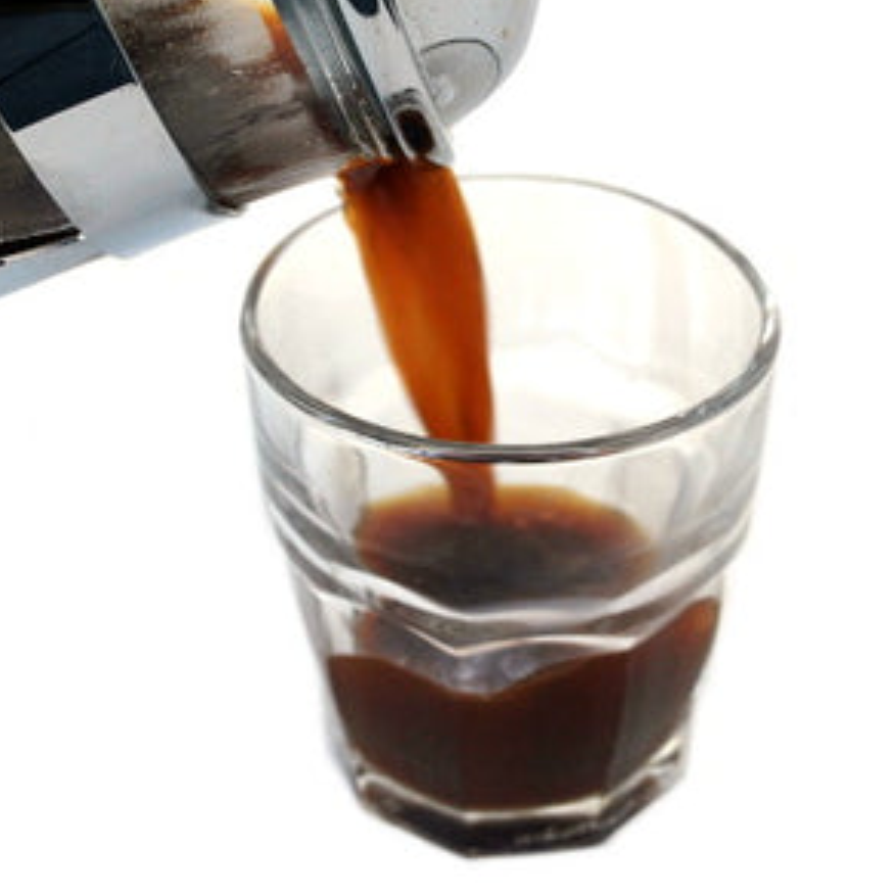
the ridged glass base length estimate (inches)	2.0
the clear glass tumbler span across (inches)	3.0
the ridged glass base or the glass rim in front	glass rim
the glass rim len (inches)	3.0
